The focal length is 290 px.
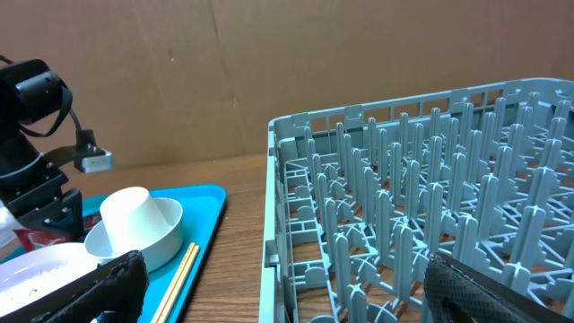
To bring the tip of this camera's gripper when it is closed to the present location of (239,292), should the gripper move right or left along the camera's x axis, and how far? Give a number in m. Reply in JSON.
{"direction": "left", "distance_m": 0.048}

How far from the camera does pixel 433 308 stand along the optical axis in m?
0.090

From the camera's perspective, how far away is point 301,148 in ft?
1.716

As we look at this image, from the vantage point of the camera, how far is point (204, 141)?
2.125 feet

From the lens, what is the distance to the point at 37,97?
0.350 meters

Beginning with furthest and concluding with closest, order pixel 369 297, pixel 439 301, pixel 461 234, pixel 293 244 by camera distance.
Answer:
pixel 293 244, pixel 369 297, pixel 461 234, pixel 439 301

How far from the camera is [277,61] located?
0.562m

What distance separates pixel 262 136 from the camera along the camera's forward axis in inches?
24.98

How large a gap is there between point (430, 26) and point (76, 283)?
611mm

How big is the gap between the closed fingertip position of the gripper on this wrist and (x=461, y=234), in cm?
21.7

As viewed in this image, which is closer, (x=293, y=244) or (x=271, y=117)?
(x=293, y=244)

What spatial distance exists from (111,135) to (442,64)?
712 millimetres

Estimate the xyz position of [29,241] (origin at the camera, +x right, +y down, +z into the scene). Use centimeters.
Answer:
(-37.6, 12.0, 42.4)

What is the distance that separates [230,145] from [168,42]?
238mm

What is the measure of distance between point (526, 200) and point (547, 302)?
0.392 feet

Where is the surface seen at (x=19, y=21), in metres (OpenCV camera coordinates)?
(-0.511, -0.267, 0.558)

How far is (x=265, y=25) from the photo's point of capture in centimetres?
53.4

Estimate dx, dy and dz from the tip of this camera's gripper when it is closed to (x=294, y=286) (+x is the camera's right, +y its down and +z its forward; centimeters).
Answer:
(1.0, 9.0, 19.1)

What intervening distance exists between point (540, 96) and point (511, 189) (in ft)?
0.796

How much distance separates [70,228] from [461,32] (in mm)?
707

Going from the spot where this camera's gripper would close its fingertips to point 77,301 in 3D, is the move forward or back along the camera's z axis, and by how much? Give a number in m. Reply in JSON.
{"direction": "back", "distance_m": 0.030}

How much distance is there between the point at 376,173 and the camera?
19.23 inches

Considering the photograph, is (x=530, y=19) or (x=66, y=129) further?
(x=66, y=129)

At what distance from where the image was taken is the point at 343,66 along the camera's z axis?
56.0 cm

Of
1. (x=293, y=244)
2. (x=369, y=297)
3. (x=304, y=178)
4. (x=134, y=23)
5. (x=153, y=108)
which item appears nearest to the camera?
(x=369, y=297)

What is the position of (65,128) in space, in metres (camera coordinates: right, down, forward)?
(-0.503, -0.073, 0.663)

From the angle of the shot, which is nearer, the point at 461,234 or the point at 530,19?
the point at 461,234
